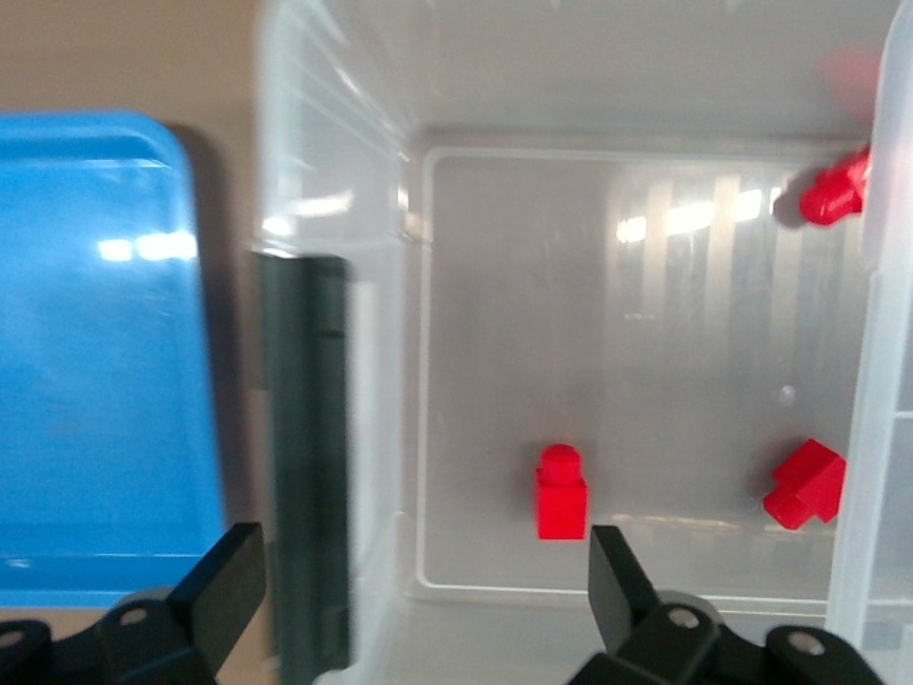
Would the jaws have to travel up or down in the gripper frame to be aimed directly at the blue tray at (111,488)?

down

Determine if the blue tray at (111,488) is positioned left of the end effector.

yes

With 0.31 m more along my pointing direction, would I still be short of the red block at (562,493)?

no

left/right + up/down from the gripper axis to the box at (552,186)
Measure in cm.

6.9 cm right, then 14.9 cm up

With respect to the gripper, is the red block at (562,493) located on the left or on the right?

right

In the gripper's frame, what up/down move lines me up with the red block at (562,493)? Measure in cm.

4.5 cm down

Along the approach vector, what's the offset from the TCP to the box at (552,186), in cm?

20.4 cm

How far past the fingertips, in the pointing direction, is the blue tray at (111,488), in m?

0.235 m

